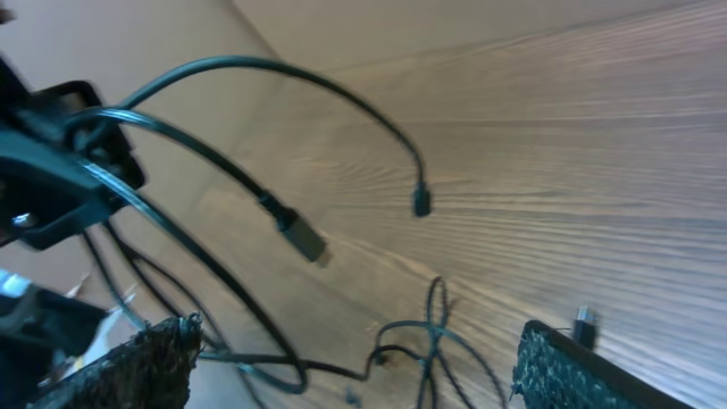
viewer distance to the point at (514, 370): 31.0 centimeters.
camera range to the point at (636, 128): 36.1 centimeters.
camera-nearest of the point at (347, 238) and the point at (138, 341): The point at (138, 341).
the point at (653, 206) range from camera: 31.4 centimeters.
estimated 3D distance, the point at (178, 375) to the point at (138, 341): 1.7 centimeters.
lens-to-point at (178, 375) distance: 8.7 centimeters.
